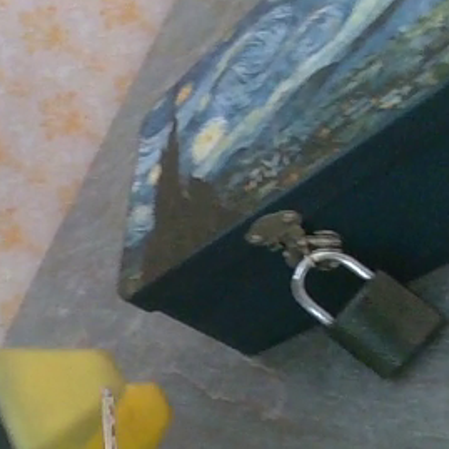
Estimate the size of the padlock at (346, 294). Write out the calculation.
Real span ~ 5.1 cm
Edge pixels: (302, 261), (420, 351)
Span in pixels = sqrt((420 - 302)**2 + (351 - 261)**2) = 148 px
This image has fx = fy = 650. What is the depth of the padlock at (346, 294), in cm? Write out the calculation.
Distance = focal length * real span / span in pixels = 650 * 5.1 / 148 = 22.4 cm
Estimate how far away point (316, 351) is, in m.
0.280
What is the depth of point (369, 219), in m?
0.226
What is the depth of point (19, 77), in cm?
69.5
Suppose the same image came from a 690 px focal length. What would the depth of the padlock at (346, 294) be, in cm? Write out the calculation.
Distance = focal length * real span / span in pixels = 690 * 5.1 / 148 = 23.8 cm
